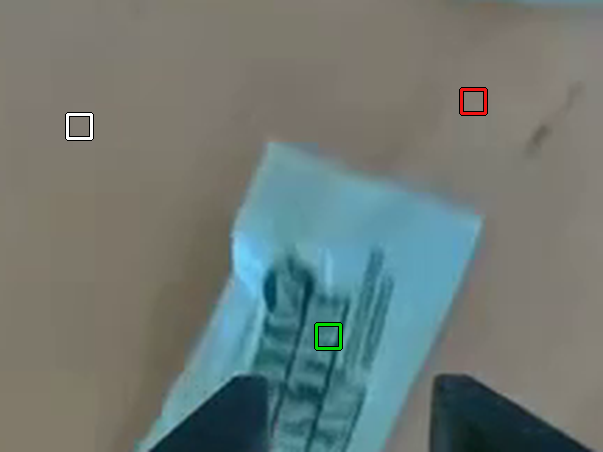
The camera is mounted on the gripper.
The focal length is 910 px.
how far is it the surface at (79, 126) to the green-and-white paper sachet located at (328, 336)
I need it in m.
The distance is about 0.049 m.
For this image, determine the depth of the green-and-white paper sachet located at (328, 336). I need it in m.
The green-and-white paper sachet located at (328, 336) sits about 0.139 m away.
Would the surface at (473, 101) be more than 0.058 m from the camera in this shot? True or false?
True.
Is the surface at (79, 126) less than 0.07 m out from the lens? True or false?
False.
